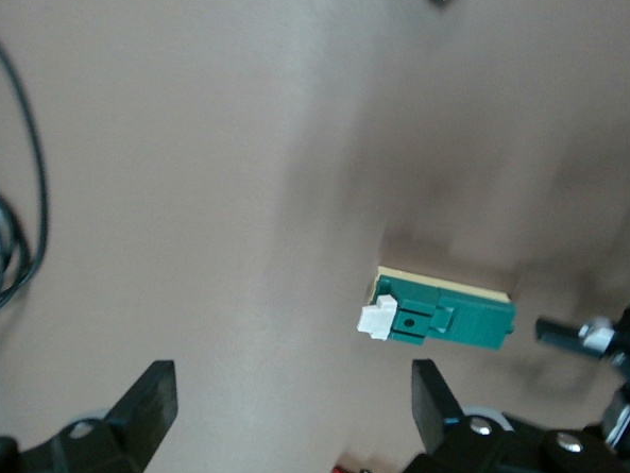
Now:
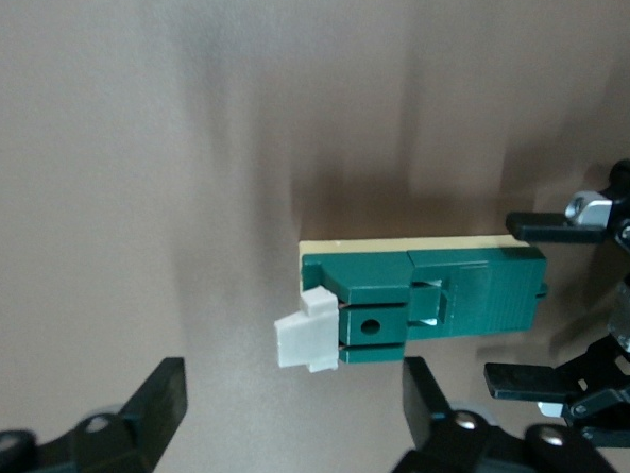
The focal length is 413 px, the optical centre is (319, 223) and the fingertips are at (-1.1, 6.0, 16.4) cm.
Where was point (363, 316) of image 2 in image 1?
[407, 316]
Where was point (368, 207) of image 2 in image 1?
[422, 257]
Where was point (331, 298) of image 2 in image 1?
[394, 302]
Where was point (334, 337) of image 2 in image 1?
[389, 323]
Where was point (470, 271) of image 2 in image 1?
[470, 307]
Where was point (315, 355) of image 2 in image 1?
[377, 330]
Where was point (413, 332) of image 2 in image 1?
[431, 333]
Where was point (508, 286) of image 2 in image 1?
[490, 321]
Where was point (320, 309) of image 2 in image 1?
[386, 307]
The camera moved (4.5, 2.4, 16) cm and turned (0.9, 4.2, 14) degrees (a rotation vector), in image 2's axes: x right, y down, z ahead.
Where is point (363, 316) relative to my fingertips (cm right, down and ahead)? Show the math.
Match in image 1: (407, 316)
Lens distortion: small
Without the rotation = (407, 316) rotated by (-0.9, -4.2, -14) degrees = (397, 301)
Parallax in x = 397 - 363 = 34 px
Pixels from centre = 397 - 319 = 78 px
Depth = (focal length * move right - pixels from centre * move ahead) / parallax = (413 * 4.5 - 78 * 16) / 34 = (1858.5 - 1248) / 34 = 610.5 / 34 = 18.0 cm
Right of the camera = (x - centre x) * depth / focal length = (363 - 319) * 18.0 / 413 = 1.9 cm
Down from the camera = (y - centre y) * depth / focal length = (316 - 223) * 18.0 / 413 = 4.1 cm
Offset = (right, down, depth) - fingertips = (1.9, 4.1, 18.0) - (-1.1, 6.0, 16.4) = (3.0, -1.9, 1.6) cm
Would closing now pinch that exact spot? no
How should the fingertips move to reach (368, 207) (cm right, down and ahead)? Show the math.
Match in image 1: (422, 257)
Lens distortion: small
Without the rotation = (422, 257) rotated by (-0.9, -4.2, -14) degrees = (397, 241)
Parallax in y = 241 - 207 = 34 px
Pixels from centre = 241 - 223 = 18 px
Depth = (focal length * move down - pixels from centre * move ahead) / parallax = (413 * 2.4 - 18 * 16) / 34 = (991.2 - 288) / 34 = 703.2 / 34 = 20.7 cm
Right of the camera = (x - centre x) * depth / focal length = (368 - 319) * 20.7 / 413 = 2.5 cm
Down from the camera = (y - centre y) * depth / focal length = (207 - 223) * 20.7 / 413 = -0.8 cm
Offset = (right, down, depth) - fingertips = (2.5, -0.8, 20.7) - (-1.1, 6.0, 16.4) = (3.6, -6.8, 4.3) cm
Would closing now pinch that exact spot? no
